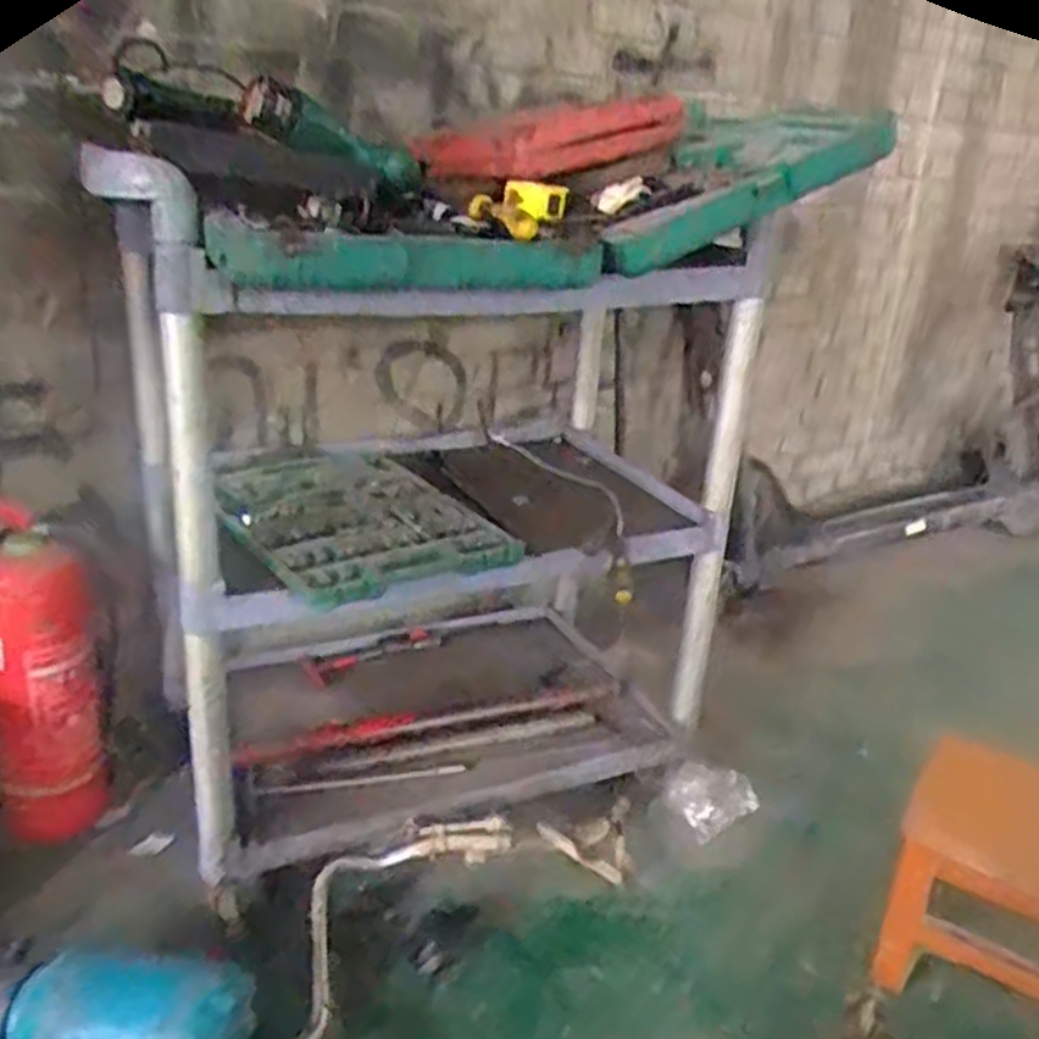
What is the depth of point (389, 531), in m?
1.17
